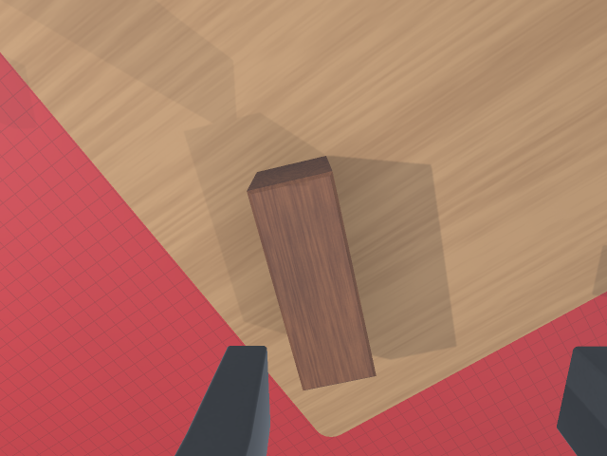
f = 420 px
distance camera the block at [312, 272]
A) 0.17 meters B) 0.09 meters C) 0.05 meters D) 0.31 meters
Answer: A
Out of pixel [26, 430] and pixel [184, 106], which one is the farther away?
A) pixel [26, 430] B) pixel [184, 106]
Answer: A
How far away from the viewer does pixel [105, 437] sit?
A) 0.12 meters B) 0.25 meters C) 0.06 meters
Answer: B
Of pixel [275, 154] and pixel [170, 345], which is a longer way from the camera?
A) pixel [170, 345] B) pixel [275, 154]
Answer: A
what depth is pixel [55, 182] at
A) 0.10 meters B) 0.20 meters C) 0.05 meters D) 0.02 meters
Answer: B
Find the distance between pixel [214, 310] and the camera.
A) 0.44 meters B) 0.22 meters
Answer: B
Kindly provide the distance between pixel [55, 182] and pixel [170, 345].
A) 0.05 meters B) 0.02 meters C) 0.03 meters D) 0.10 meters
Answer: D
